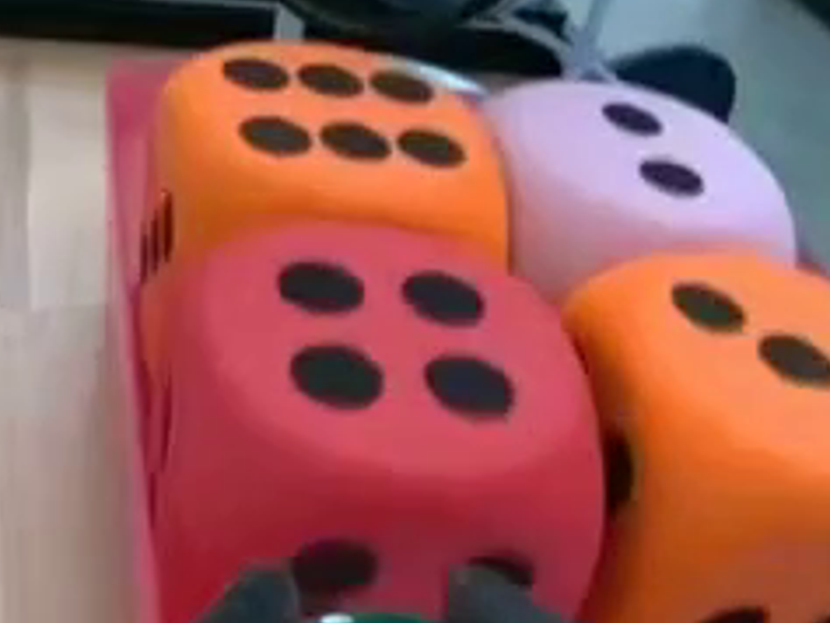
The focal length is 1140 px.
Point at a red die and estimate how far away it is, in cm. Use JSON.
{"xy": [376, 435], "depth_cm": 19.2}
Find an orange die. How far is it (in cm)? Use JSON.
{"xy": [796, 463], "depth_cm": 20.8}
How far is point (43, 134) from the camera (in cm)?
39.1
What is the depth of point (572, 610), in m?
0.213
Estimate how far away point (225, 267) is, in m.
0.217
